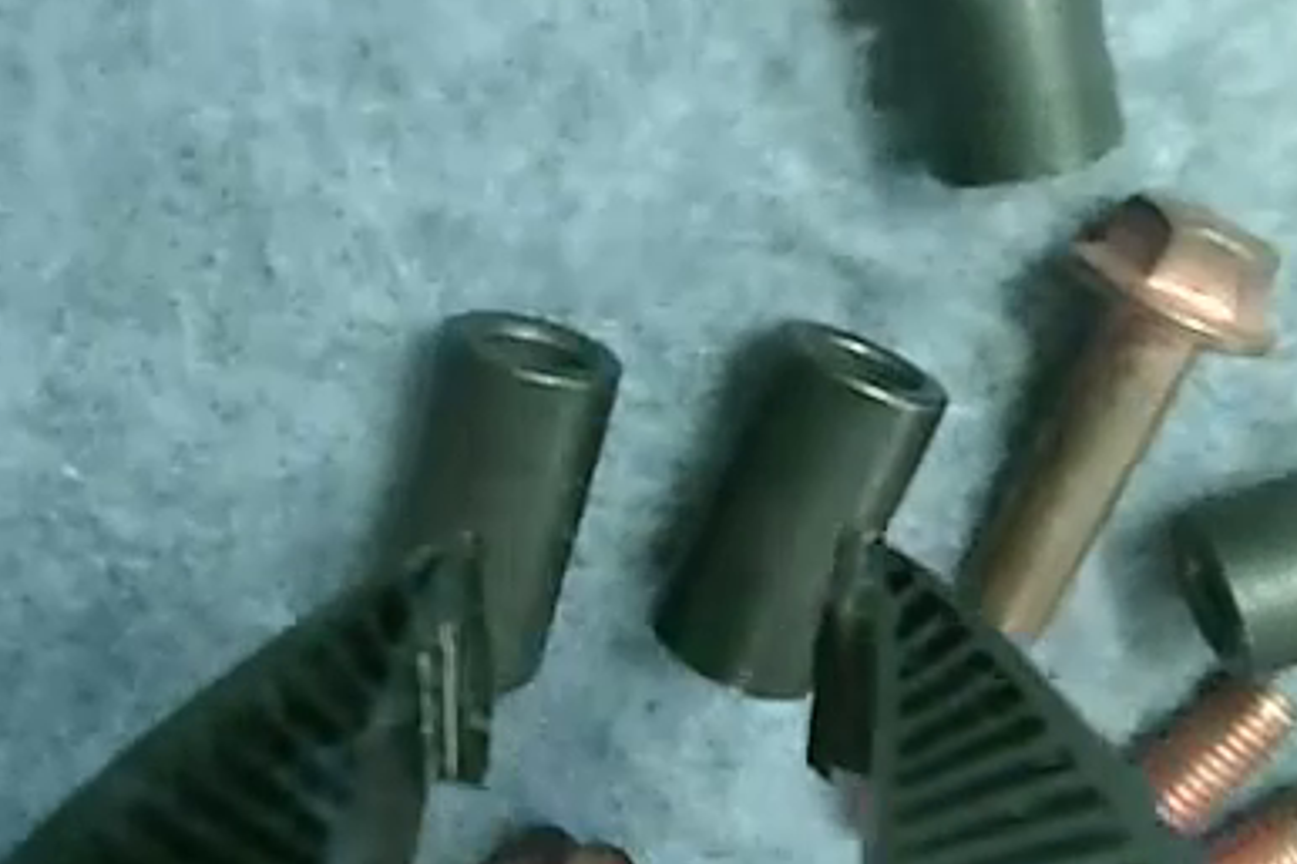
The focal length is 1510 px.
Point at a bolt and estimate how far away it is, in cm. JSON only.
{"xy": [1187, 284], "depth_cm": 13.7}
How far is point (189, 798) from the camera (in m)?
0.094
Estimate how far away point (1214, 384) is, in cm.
15.5
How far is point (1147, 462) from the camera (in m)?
0.157
